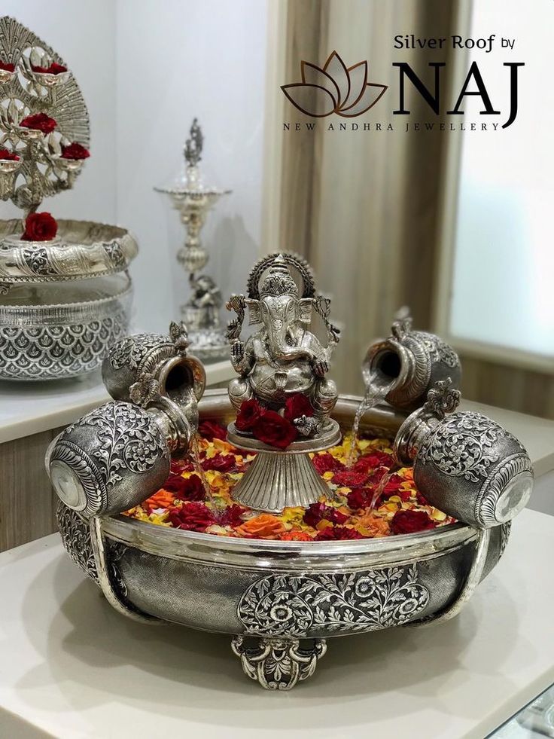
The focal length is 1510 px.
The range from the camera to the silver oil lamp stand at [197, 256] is 252 centimetres.
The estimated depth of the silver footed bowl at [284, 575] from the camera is 149 centimetres.
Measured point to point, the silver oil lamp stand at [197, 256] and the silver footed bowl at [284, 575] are 111 centimetres apart.
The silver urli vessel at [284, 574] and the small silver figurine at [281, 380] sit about 26 centimetres from each other.
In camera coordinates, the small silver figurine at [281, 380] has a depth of 167 centimetres.
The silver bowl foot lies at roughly 153 centimetres from the camera.
